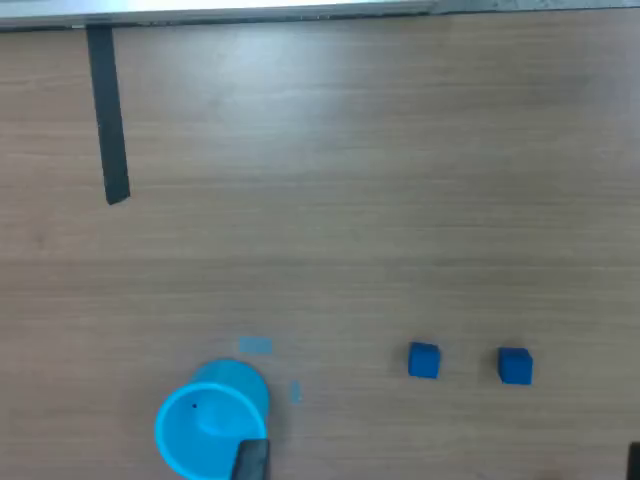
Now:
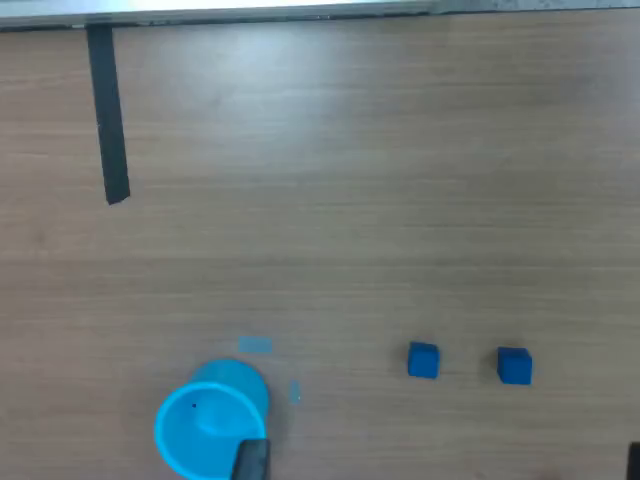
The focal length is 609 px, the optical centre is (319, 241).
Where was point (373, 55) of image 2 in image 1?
[373, 55]
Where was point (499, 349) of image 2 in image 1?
[500, 349]
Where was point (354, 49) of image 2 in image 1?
[354, 49]
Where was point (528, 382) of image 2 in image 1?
[528, 382]
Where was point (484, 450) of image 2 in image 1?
[485, 450]
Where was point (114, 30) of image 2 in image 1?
[114, 30]
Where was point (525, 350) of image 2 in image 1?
[526, 350]
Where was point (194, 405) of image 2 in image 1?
[194, 405]
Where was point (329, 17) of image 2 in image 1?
[329, 17]
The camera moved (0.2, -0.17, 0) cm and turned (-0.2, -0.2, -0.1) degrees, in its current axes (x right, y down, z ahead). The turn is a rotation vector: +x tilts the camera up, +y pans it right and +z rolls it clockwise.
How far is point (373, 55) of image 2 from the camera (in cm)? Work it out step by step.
Same point in image 1: (373, 55)
Lens distortion: small
With the camera's turn undone = (373, 55) rotated by (0.2, 0.2, 0.1) degrees = (376, 53)
Shift in x = 376 − 373 = 3 px, too small to triangulate
Depth by eye ≈ 53.2 cm
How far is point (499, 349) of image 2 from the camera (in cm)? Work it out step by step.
Same point in image 1: (500, 349)
Lens distortion: small
With the camera's turn undone = (500, 349) rotated by (0.2, 0.2, 0.1) degrees = (502, 347)
Shift in x = 502 − 499 = 3 px, too small to triangulate
Depth by eye ≈ 58.2 cm
